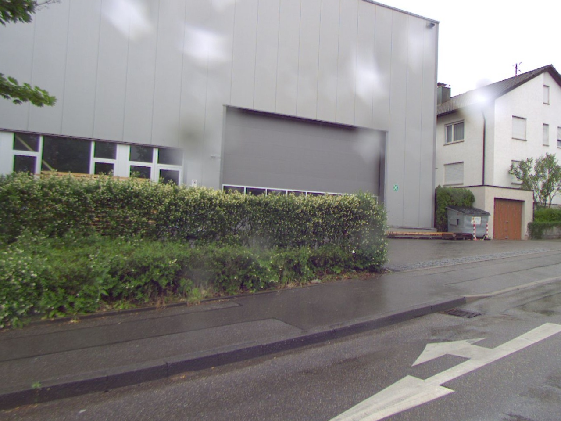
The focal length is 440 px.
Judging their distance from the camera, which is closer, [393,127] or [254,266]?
[254,266]

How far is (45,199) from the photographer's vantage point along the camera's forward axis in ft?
22.8

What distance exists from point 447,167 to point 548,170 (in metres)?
6.16

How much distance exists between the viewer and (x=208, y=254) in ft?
23.2

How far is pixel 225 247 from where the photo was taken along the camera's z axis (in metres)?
7.79

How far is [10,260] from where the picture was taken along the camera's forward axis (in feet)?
18.1

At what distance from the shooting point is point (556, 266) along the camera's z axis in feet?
35.6

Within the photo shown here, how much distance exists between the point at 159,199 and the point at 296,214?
252 cm

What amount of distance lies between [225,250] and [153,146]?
10.8 meters

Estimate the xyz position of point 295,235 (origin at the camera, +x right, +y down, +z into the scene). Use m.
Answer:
(0.30, 0.47, 8.38)

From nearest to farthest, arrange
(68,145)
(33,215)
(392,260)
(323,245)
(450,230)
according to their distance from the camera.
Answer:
(33,215) < (323,245) < (392,260) < (68,145) < (450,230)

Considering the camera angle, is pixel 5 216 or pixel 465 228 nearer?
pixel 5 216

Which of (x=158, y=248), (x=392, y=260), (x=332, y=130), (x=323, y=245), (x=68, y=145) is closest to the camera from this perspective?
(x=158, y=248)

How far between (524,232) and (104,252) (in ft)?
76.6

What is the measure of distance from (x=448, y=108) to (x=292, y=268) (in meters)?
25.6

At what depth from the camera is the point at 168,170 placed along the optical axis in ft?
63.0

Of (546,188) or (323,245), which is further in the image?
(546,188)

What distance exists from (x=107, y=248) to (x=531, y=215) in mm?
23509

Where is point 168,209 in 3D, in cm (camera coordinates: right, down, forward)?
(-192, -2, 755)

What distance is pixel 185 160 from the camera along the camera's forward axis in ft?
56.0

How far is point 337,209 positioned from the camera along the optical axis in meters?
8.65

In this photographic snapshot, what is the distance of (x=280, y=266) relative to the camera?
7436mm

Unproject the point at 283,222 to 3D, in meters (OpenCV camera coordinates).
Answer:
(0.06, 0.22, 8.27)
